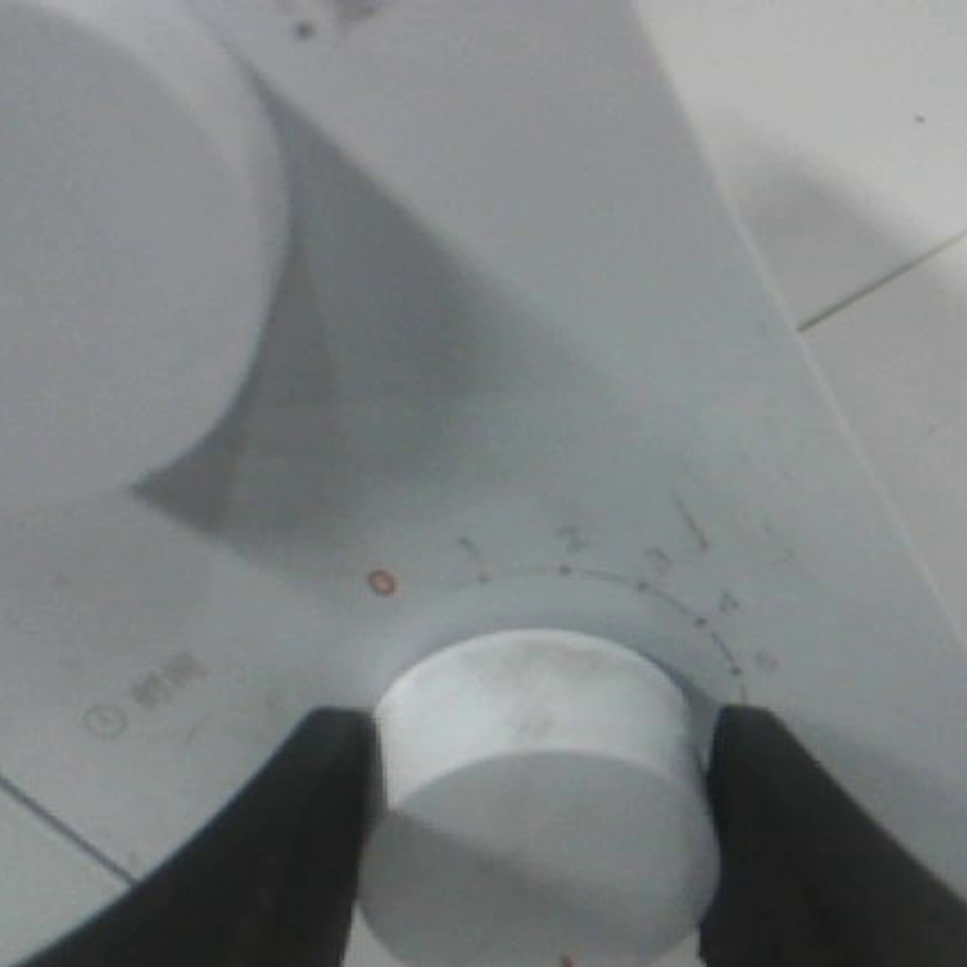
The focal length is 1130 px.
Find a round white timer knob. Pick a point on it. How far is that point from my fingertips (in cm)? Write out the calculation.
Where the fingertips would meet: at (532, 797), depth ≈ 12.0 cm
Round white timer knob: at (542, 848), depth ≈ 10.5 cm
Ahead = object depth - fingertip depth = 10.5 - 12.0 = -1.5 cm
Right of the fingertips ≈ 0.1 cm
Down from the fingertips ≈ 0.1 cm
Straight-line distance = sqrt(ahead^2 + right^2 + down^2) = sqrt((-1.5)^2 + 0.1^2 + 0.1^2) = 1.5 cm
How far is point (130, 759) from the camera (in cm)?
11.9
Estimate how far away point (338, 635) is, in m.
0.113
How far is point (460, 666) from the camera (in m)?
0.109
